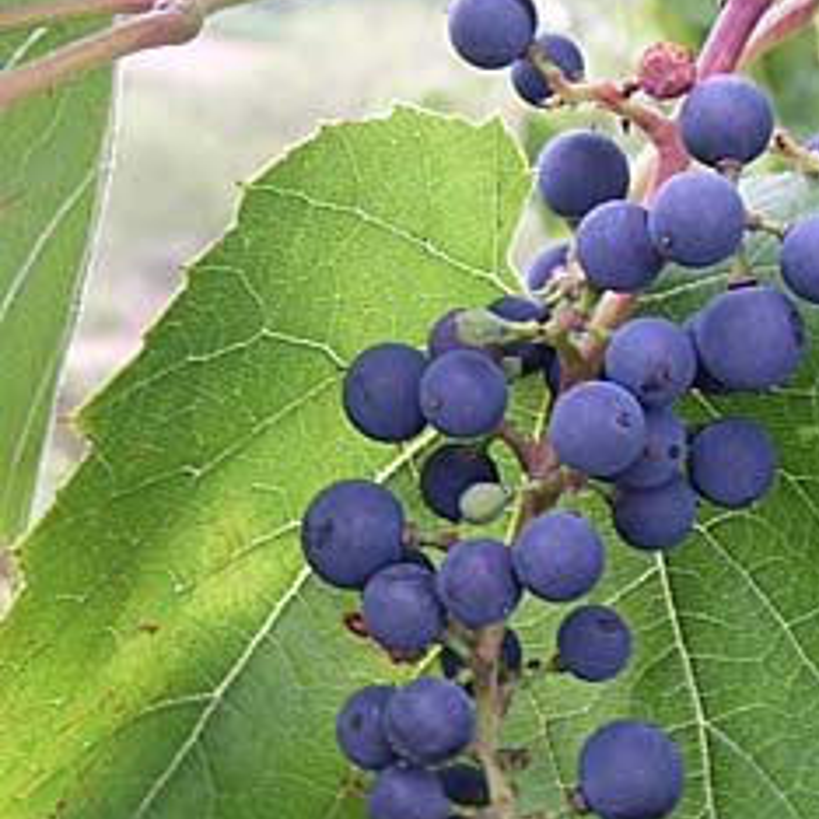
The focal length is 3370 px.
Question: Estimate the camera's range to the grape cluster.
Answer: 34.0 centimeters

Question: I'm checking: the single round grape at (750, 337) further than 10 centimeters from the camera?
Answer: yes

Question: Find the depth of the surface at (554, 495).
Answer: 33.9 centimeters

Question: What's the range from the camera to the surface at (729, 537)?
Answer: 36.4 centimeters

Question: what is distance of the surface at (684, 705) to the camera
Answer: 36.7 centimeters

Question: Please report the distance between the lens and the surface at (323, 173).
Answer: 36.7 centimeters

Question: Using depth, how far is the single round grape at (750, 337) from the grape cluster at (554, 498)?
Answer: 2.6 centimeters

